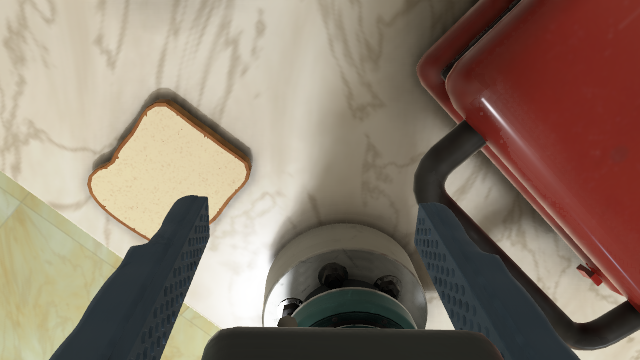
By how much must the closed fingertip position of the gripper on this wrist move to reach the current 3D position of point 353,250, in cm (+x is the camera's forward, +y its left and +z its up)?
(21.0, -3.0, -4.4)

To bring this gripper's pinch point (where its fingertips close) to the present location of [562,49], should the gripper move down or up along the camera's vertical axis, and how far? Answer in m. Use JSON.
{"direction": "up", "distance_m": 0.087}

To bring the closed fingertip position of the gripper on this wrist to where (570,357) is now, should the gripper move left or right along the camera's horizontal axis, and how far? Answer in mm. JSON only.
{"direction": "right", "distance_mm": 53}

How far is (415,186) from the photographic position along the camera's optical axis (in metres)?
0.313

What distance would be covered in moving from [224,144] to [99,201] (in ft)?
0.390

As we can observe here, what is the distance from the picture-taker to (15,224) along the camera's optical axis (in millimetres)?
1385

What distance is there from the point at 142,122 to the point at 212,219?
10.0 cm

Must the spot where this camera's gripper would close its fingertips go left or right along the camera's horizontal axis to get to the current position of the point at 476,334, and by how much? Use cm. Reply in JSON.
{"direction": "right", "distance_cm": 1.9}

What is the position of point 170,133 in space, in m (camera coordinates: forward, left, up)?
(0.368, 0.121, 0.038)

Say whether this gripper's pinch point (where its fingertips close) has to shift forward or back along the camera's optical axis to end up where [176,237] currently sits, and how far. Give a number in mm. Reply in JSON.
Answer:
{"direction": "back", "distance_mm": 35}

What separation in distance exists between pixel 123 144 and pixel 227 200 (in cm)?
9.5

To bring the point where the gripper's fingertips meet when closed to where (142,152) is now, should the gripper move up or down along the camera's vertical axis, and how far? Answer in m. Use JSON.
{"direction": "up", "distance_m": 0.037}

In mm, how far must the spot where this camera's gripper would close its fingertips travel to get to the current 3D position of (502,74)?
157

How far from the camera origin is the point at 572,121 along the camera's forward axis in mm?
268

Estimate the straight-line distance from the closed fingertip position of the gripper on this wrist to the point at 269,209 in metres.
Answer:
0.247

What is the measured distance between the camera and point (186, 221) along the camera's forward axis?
0.469 ft

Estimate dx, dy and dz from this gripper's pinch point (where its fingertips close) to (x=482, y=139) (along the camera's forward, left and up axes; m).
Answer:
(0.122, -0.106, 0.041)

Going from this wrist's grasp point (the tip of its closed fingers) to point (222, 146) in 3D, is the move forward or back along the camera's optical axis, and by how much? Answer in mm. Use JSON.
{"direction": "forward", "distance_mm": 206}

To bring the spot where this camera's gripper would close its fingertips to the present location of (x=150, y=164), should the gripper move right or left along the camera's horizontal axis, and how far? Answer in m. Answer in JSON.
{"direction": "left", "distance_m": 0.138}

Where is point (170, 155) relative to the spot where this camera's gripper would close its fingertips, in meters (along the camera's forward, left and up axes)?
(0.207, 0.121, 0.035)
